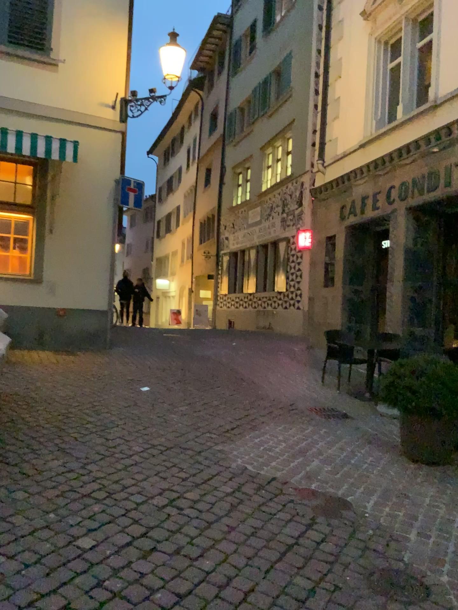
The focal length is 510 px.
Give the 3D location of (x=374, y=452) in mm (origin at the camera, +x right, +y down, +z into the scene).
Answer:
(1277, 1348, 4418)

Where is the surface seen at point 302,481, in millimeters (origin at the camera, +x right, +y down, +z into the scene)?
(537, 1314, 3633)

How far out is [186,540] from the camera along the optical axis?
266 cm

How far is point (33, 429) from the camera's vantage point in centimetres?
410

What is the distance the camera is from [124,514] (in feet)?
9.36

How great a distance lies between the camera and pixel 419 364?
173 inches

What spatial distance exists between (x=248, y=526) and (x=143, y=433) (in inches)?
65.0

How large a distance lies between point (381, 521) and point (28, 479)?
86.8 inches

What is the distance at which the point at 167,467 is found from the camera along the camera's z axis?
3619 mm

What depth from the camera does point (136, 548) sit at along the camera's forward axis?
2.54 meters

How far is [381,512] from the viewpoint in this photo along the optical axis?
324cm

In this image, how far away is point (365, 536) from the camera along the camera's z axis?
9.57 feet

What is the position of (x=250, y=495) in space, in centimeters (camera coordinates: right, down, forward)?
(15, 129, 330)

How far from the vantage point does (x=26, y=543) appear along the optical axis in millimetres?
2453
